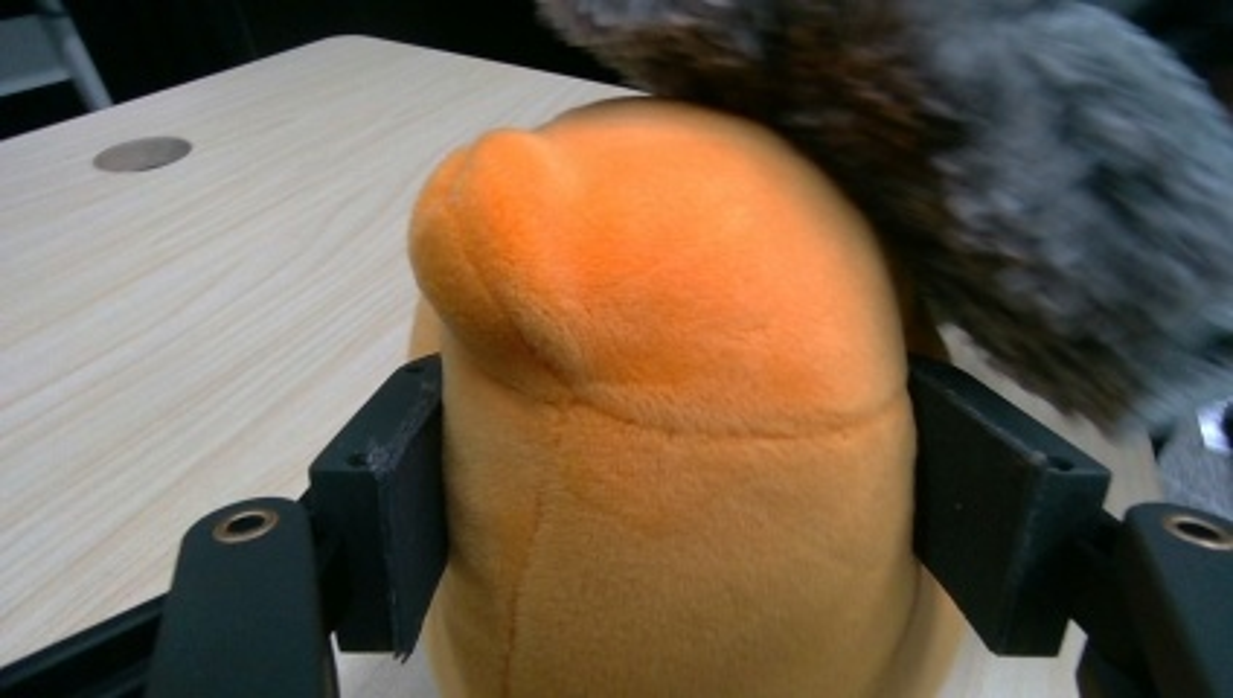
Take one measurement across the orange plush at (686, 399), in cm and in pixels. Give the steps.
Physical size ~ 5.8 cm
Opposite edges: (446, 409), (905, 391)
Size in pixels = sqrt((905 - 446)**2 + (409 - 391)**2) = 459 px
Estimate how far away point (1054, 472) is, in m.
0.068
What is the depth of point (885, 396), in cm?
7.7
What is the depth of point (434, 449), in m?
0.080
